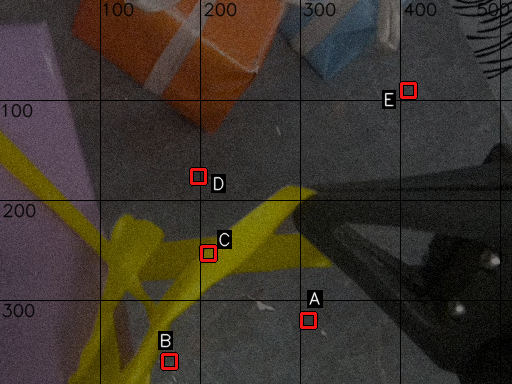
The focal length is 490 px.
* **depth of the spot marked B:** 32.0 cm
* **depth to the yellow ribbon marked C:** 18.6 cm
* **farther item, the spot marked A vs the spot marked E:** The spot marked E
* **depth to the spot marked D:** 38.3 cm
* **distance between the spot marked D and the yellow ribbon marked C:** 20.1 cm
